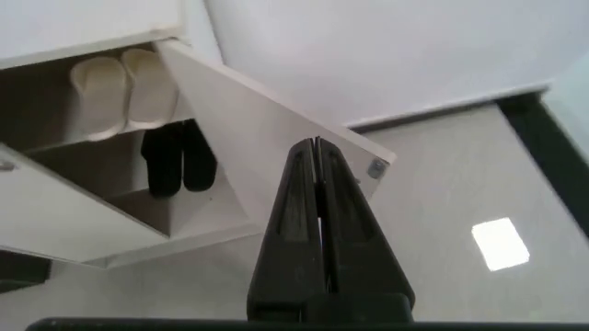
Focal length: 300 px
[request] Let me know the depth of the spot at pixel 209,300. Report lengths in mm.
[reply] 936
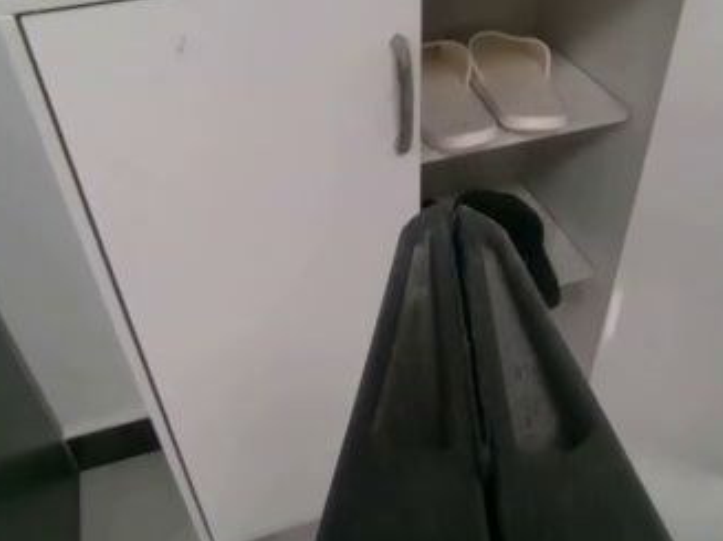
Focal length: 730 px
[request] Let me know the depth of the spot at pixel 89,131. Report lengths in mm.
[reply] 455
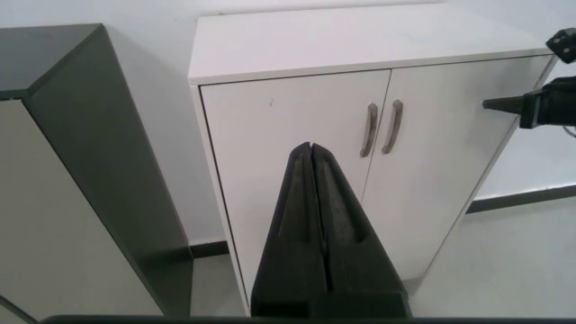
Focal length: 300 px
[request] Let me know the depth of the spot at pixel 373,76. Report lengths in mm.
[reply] 377
